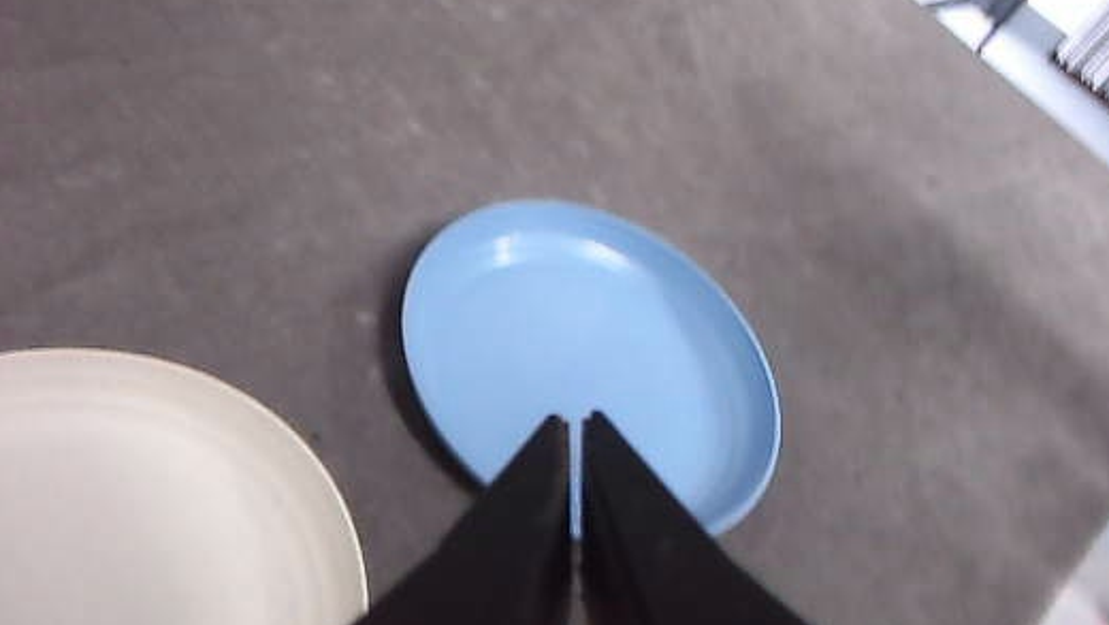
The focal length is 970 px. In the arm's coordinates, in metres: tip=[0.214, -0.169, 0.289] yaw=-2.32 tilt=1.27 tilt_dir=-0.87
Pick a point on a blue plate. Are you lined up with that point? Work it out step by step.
Blue plate: pixel (583, 346)
Where the gripper would land if it went straight down: below the picture
Gap right in the picture ~ 0.100 m
Gap up in the picture ~ 0.270 m
Picture right, in the arm's axes = (cos(yaw), sin(yaw)) = (cos(-2.32), sin(-2.32)) = (-0.681, -0.732)
Picture up, in the arm's axes = (-sin(yaw), cos(yaw)) = (0.732, -0.681)
Move = gap right * picture right + gap up * picture up = 0.100 * (-0.681, -0.732) + 0.270 * (0.732, -0.681) = (0.130, -0.257) m
Target = tip + move = (0.214, -0.169) + (0.130, -0.257) = (0.344, -0.426) m
Distance to move = sqrt(0.130**2 + (-0.257)**2) = 0.288 m
Lined up (within 0.02 m)? 0.288 >= 0.02, so no
